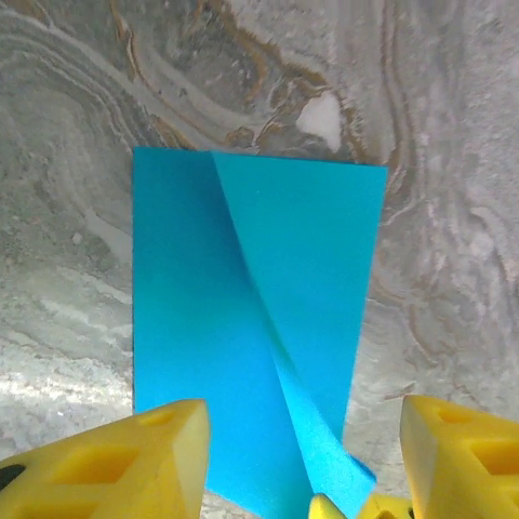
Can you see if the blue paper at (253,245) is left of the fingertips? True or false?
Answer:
True
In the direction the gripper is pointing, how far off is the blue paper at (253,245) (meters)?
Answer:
Approximately 0.066 meters.
